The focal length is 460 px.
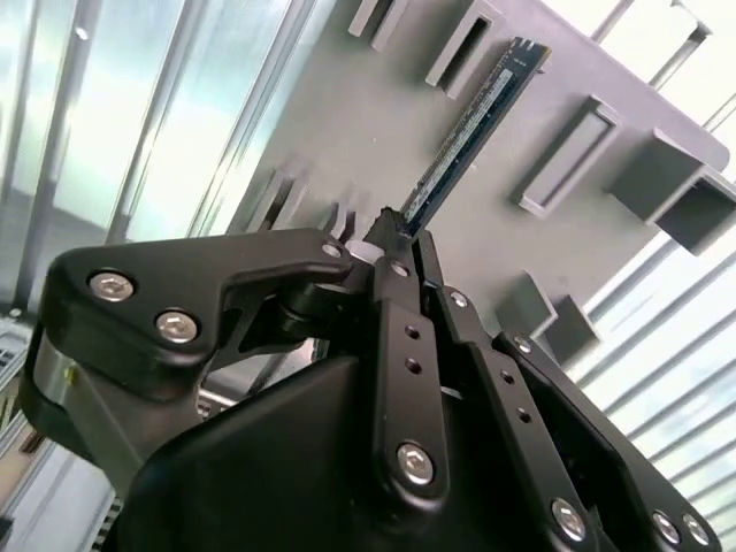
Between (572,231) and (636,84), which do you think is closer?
(636,84)

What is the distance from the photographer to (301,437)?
7.0 centimetres

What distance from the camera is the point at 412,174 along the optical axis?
234 mm

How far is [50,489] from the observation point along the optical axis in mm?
225

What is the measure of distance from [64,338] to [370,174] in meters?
0.181

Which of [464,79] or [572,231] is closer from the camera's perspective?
[464,79]

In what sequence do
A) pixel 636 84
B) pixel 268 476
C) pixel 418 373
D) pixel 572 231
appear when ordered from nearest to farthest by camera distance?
1. pixel 268 476
2. pixel 418 373
3. pixel 636 84
4. pixel 572 231

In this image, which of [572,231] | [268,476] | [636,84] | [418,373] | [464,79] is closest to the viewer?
[268,476]

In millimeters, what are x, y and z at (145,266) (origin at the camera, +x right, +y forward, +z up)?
(-39, 81, 1)

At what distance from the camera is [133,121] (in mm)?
223

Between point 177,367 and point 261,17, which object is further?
point 261,17

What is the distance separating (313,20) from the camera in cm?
19.8

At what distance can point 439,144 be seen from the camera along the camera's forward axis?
0.739ft

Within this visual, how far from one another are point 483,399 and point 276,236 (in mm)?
62

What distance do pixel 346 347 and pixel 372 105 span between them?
0.141 m

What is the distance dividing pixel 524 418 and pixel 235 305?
0.204 ft

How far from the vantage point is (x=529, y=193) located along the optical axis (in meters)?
0.229

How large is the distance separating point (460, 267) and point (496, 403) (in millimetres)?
183

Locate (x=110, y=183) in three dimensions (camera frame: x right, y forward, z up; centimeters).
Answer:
(-13.6, 24.0, 4.7)

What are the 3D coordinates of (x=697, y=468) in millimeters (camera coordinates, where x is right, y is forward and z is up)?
(279, 380, -166)

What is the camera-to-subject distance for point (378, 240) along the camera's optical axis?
0.508 feet

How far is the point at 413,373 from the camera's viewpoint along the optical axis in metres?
0.089

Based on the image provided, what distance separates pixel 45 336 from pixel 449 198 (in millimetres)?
199
